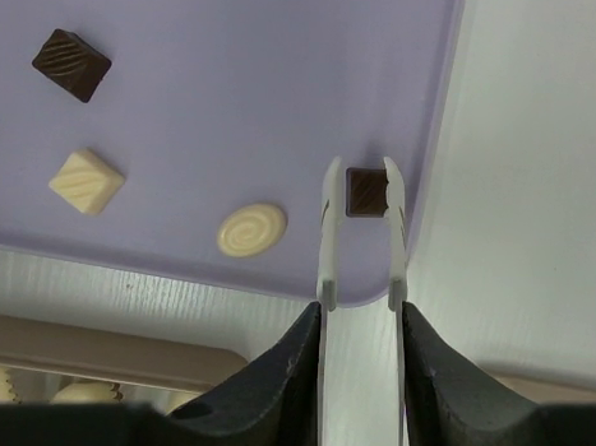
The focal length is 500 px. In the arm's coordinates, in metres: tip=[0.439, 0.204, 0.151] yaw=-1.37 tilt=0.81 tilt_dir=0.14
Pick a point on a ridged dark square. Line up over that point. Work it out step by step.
Ridged dark square: pixel (72, 65)
Where the gripper would land: (346, 271)
Gap right in the picture ~ -0.139 m
Gap up in the picture ~ 0.109 m
Picture right, in the arm's axes = (cos(yaw), sin(yaw)) = (cos(-1.37), sin(-1.37)) = (0.199, -0.980)
Picture up, in the arm's axes = (-sin(yaw), cos(yaw)) = (0.980, 0.199)
Move = gap right * picture right + gap up * picture up = -0.139 * (0.199, -0.980) + 0.109 * (0.980, 0.199) = (0.079, 0.158) m
Goal = tip + move = (0.439, 0.204) + (0.079, 0.158) = (0.518, 0.362) m
Distance to move = sqrt(0.079**2 + 0.158**2) = 0.177 m
Already lined up (within 0.02 m)? 0.177 >= 0.02, so no
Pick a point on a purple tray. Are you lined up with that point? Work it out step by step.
Purple tray: pixel (254, 15)
Where the gripper would land: (346, 271)
Gap right in the picture ~ -0.049 m
Gap up in the picture ~ 0.140 m
Picture right, in the arm's axes = (cos(yaw), sin(yaw)) = (cos(-1.37), sin(-1.37)) = (0.199, -0.980)
Picture up, in the arm's axes = (-sin(yaw), cos(yaw)) = (0.980, 0.199)
Move = gap right * picture right + gap up * picture up = -0.049 * (0.199, -0.980) + 0.140 * (0.980, 0.199) = (0.127, 0.076) m
Goal = tip + move = (0.439, 0.204) + (0.127, 0.076) = (0.566, 0.280) m
Distance to move = sqrt(0.127**2 + 0.076**2) = 0.148 m
Lined up (within 0.02 m)? 0.148 >= 0.02, so no
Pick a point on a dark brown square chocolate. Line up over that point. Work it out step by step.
Dark brown square chocolate: pixel (368, 191)
Where the gripper would land: (346, 271)
Gap right in the picture ~ 0.011 m
Gap up in the picture ~ 0.045 m
Picture right, in the arm's axes = (cos(yaw), sin(yaw)) = (cos(-1.37), sin(-1.37)) = (0.199, -0.980)
Picture up, in the arm's axes = (-sin(yaw), cos(yaw)) = (0.980, 0.199)
Move = gap right * picture right + gap up * picture up = 0.011 * (0.199, -0.980) + 0.045 * (0.980, 0.199) = (0.046, -0.002) m
Goal = tip + move = (0.439, 0.204) + (0.046, -0.002) = (0.485, 0.202) m
Distance to move = sqrt(0.046**2 + (-0.002)**2) = 0.046 m
Already lined up (within 0.02 m)? 0.046 >= 0.02, so no
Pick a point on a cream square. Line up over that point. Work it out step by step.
Cream square: pixel (87, 181)
Where the gripper would land: (346, 271)
Gap right in the picture ~ -0.134 m
Gap up in the picture ~ 0.050 m
Picture right, in the arm's axes = (cos(yaw), sin(yaw)) = (cos(-1.37), sin(-1.37)) = (0.199, -0.980)
Picture up, in the arm's axes = (-sin(yaw), cos(yaw)) = (0.980, 0.199)
Move = gap right * picture right + gap up * picture up = -0.134 * (0.199, -0.980) + 0.050 * (0.980, 0.199) = (0.022, 0.141) m
Goal = tip + move = (0.439, 0.204) + (0.022, 0.141) = (0.461, 0.345) m
Distance to move = sqrt(0.022**2 + 0.141**2) = 0.143 m
Already lined up (within 0.02 m)? 0.143 >= 0.02, so no
